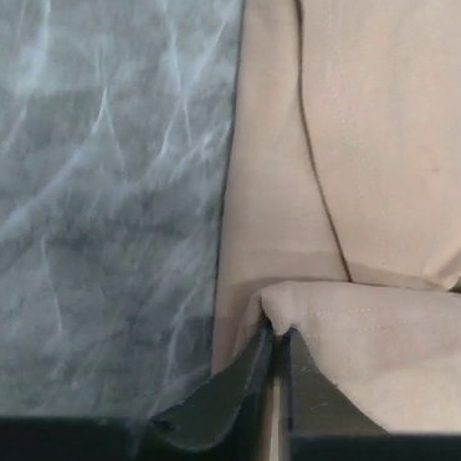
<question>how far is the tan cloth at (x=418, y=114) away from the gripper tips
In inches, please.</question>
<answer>4.5 in</answer>
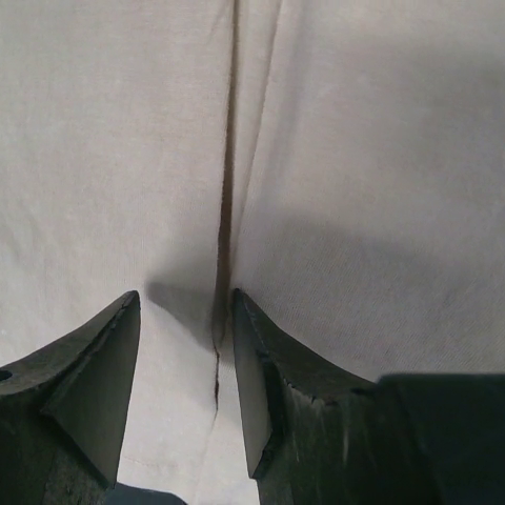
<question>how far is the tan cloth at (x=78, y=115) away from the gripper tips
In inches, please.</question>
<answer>2.9 in</answer>
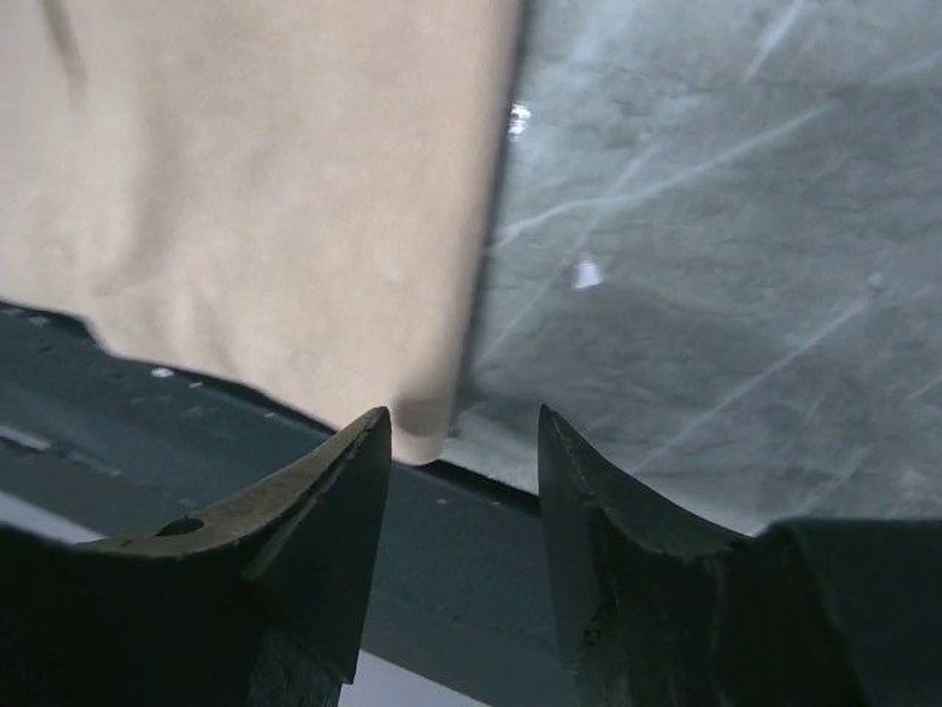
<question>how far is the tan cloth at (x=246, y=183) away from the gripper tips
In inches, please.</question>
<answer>3.2 in</answer>
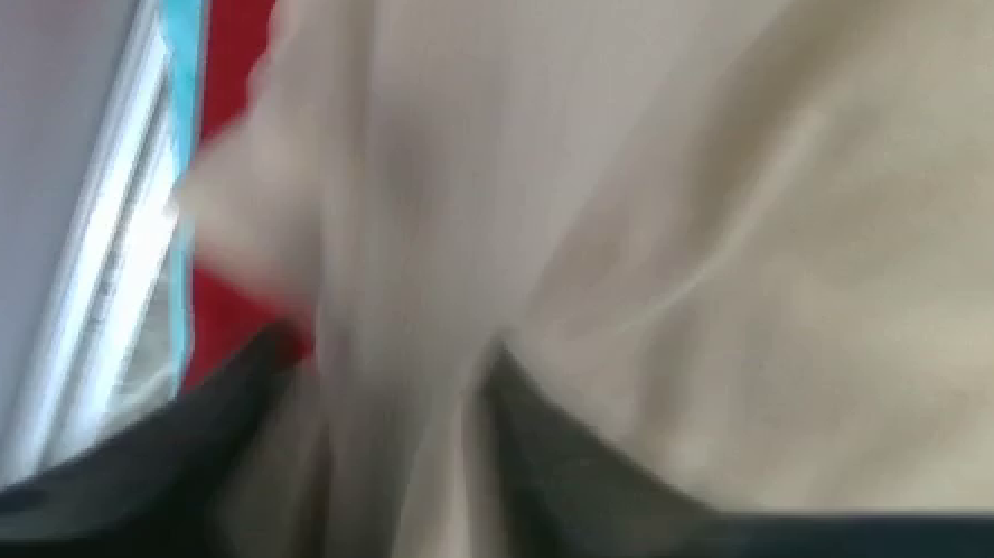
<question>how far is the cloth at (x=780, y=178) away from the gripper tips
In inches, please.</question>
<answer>3.7 in</answer>
